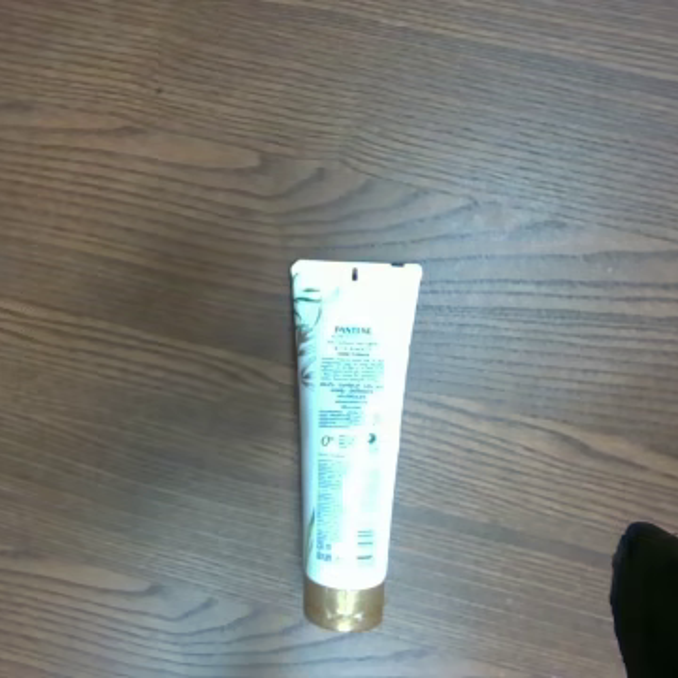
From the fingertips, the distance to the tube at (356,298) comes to 0.28m.
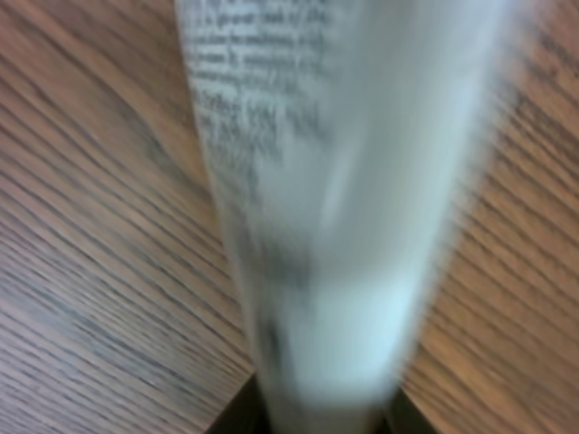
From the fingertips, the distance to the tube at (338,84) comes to 0.10m.
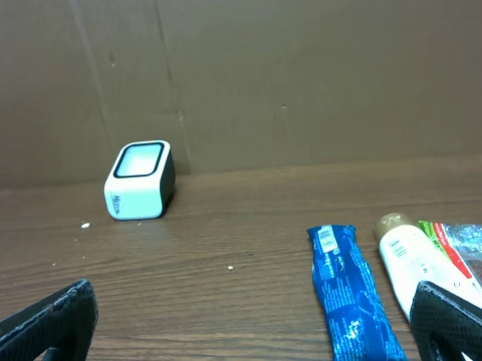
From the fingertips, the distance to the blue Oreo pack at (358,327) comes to 0.20m.
